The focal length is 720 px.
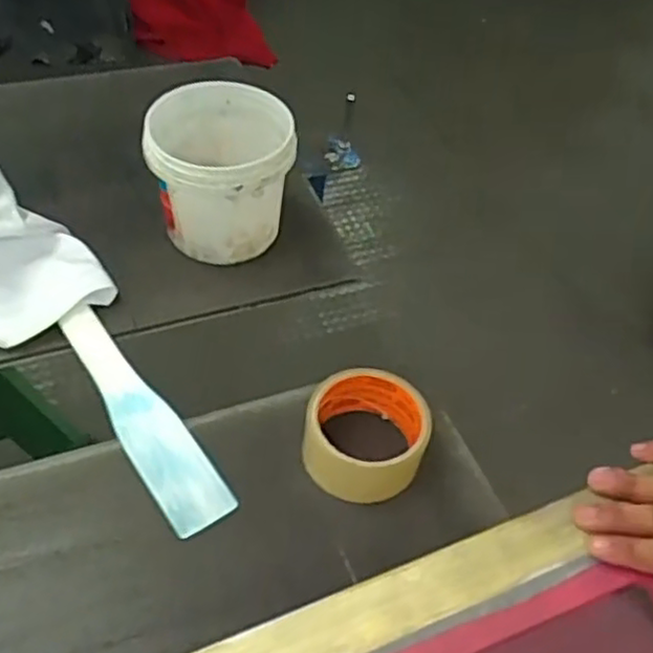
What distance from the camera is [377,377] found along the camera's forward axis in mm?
554

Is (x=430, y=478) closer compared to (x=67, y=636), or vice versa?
(x=67, y=636)

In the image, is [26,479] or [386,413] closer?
[26,479]

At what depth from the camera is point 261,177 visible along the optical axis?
2.006 ft

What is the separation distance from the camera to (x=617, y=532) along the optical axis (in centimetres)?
44.3

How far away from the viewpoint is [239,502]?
1.721ft

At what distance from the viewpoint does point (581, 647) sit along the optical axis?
40.9 cm

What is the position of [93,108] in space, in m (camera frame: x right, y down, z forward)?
(-0.268, -0.251, 0.835)

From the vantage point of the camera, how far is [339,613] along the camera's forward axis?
42.3 centimetres

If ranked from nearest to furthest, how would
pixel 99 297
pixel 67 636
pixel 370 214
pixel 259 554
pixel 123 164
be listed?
pixel 67 636
pixel 259 554
pixel 99 297
pixel 123 164
pixel 370 214

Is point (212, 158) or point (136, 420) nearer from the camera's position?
point (136, 420)

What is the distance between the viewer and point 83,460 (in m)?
0.54

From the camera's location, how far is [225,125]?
2.245 ft

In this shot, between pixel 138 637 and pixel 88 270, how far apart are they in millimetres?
317

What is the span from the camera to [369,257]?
183.0 cm

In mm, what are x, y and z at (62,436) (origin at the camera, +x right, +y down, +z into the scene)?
(-470, 196, 1289)

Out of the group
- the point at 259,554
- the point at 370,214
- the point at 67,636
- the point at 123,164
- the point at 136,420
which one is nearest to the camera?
the point at 67,636

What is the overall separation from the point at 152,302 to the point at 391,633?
0.36m

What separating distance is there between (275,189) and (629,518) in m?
0.38

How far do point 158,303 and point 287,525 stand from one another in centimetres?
24.0

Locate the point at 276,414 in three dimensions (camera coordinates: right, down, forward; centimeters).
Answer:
(-4.1, 7.1, 58.2)

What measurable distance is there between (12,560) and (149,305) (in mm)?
243

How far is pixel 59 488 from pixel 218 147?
34.4 centimetres
